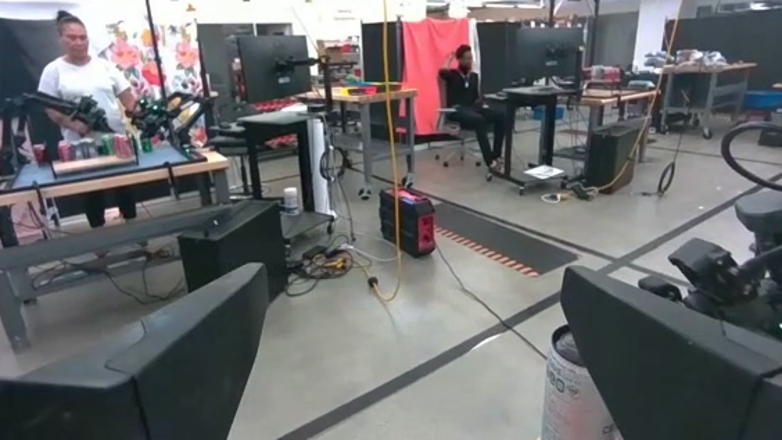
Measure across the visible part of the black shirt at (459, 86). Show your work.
Physical size ≈ 38.4 cm
Edges: (459, 70), (459, 104)
Apparent size = 104 − 70 = 34 px
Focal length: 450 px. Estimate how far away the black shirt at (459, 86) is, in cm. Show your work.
Distance = focal length × physical size ÷ apparent size = 450 × 38.4 ÷ 34 = 508.2 cm
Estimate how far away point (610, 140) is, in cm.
405.3
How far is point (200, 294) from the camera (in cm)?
8.6
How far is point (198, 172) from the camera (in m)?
2.518
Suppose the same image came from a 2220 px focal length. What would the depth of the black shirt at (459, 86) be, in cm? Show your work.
Distance = focal length × physical size ÷ apparent size = 2220 × 38.4 ÷ 34 = 2507.3 cm
